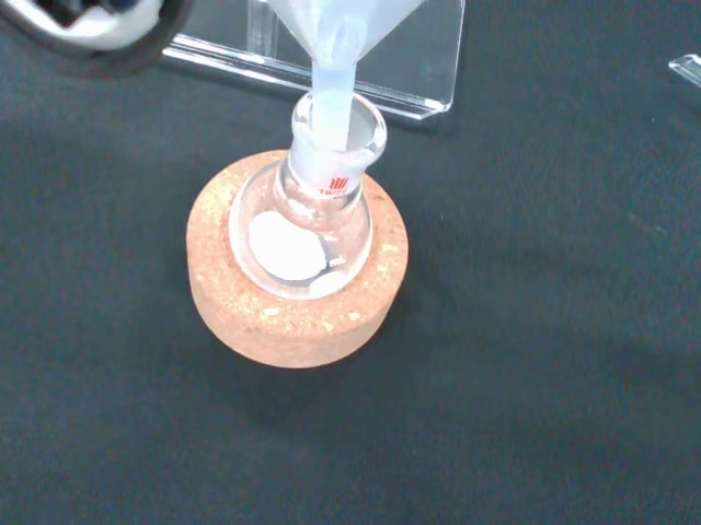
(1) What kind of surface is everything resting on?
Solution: A dark, cloth-like surface
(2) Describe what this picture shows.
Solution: A clear glass flask with white material inside sits on a round cork ring, with a translucent funnel in its neck and clear plastic behind it on a dark surface.
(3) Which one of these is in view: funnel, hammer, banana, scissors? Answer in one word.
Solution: Funnel
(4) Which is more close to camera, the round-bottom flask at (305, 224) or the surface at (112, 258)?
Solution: the round-bottom flask at (305, 224)
